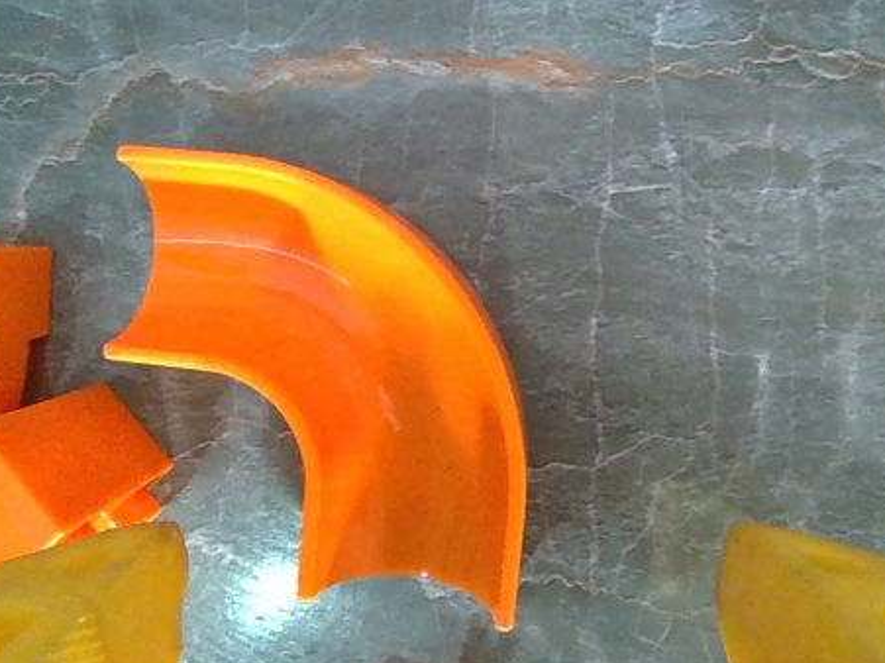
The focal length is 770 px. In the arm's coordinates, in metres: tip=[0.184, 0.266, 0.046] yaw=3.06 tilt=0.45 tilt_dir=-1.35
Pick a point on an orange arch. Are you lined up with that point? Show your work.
Orange arch: at (348, 375)
Going straight down, the gripper lands at: (471, 514)
Error right in the image: about -0.019 m
Error up in the image: about 0.020 m
Image right, in the arm's axes = (cos(yaw), sin(yaw)) = (cos(3.06), sin(3.06)) = (-0.997, 0.082)
Image up, in the arm's axes = (-sin(yaw), cos(yaw)) = (-0.082, -0.997)
Move = error right * image right + error up * image up = -0.019 * (-0.997, 0.082) + 0.020 * (-0.082, -0.997) = (0.017, -0.021) m
New position = tip + move = (0.184, 0.266) + (0.017, -0.021) = (0.201, 0.245) m
Length of the move = sqrt(0.017^2 + (-0.021)^2) = 0.027 m
Lined up (within 0.02 m)? 0.027 >= 0.02, so no
